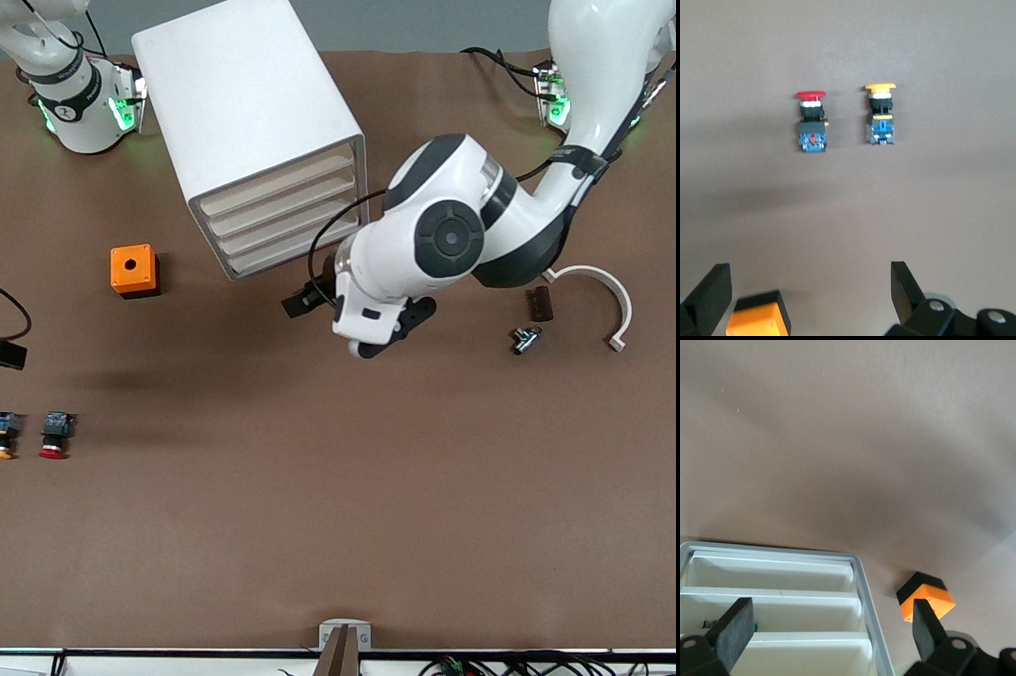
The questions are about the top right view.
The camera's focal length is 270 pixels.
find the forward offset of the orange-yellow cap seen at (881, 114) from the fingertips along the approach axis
0.195m

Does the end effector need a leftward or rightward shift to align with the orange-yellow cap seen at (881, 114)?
right

